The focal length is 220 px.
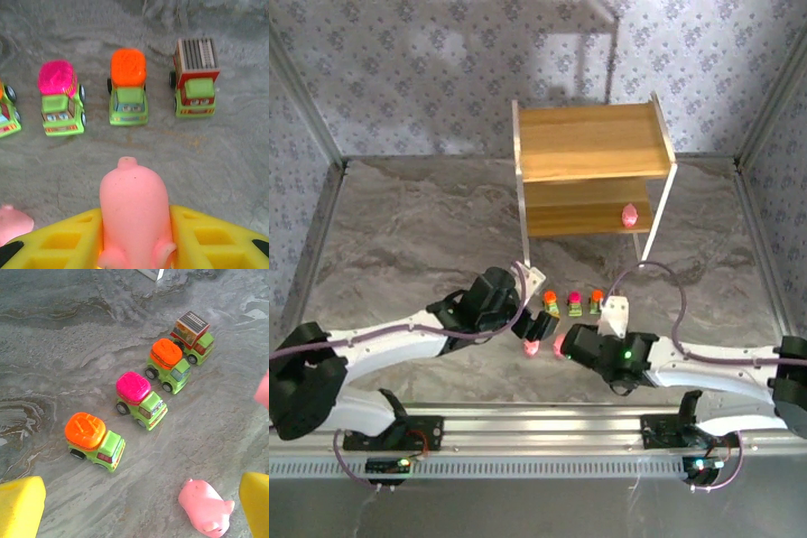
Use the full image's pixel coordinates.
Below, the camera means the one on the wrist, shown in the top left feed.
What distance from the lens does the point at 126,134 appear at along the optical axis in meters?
0.173

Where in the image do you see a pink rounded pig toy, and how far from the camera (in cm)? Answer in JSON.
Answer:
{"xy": [133, 196], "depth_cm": 7.6}

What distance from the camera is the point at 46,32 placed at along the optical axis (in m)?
0.209

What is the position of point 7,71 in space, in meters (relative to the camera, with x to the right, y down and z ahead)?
(-0.116, -0.058, 0.198)

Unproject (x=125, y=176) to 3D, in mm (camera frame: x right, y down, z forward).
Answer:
(-3, 15, 81)

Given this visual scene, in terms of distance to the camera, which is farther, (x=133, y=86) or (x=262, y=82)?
(x=262, y=82)

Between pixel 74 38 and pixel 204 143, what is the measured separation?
152mm

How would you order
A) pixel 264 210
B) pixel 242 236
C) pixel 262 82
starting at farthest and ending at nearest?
pixel 262 82 > pixel 264 210 > pixel 242 236

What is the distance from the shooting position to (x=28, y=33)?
21.0cm

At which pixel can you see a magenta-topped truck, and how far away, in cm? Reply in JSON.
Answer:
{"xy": [60, 99], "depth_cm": 15.1}

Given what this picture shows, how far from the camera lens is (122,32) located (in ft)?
0.670

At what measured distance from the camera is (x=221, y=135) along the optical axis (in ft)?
0.555

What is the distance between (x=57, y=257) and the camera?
0.058m

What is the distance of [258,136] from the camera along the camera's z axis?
16.7cm

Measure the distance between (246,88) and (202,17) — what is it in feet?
0.269

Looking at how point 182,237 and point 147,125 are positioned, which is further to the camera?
point 147,125

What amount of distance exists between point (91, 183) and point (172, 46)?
0.453 feet

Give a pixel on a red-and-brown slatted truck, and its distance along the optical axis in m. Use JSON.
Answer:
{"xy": [196, 78], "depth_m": 0.151}

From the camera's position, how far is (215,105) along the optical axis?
0.161 metres

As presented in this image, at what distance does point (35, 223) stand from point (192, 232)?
0.424 feet
